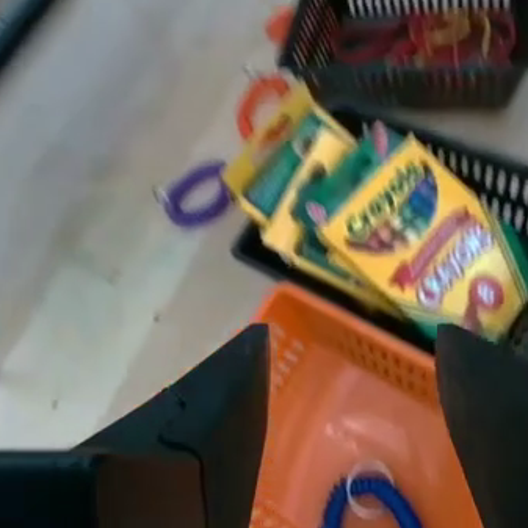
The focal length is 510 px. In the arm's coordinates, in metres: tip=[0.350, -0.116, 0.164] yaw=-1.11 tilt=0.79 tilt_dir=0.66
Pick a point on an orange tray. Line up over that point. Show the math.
Orange tray: at (353, 398)
Spot straight below the gripper: (389, 421)
Error right in the picture ≈ -0.018 m
Error up in the picture ≈ 0.012 m
Picture right, in the arm's axes = (cos(yaw), sin(yaw)) = (cos(-1.11), sin(-1.11)) = (0.445, -0.896)
Picture up, in the arm's axes = (-sin(yaw), cos(yaw)) = (0.896, 0.445)
Move = error right * picture right + error up * picture up = -0.018 * (0.445, -0.896) + 0.012 * (0.896, 0.445) = (0.003, 0.021) m
New position = tip + move = (0.350, -0.116) + (0.003, 0.021) = (0.353, -0.095) m
Distance to move = sqrt(0.003^2 + 0.021^2) = 0.021 m
Lined up to begin with (within 0.02 m)? 0.021 >= 0.02, so no
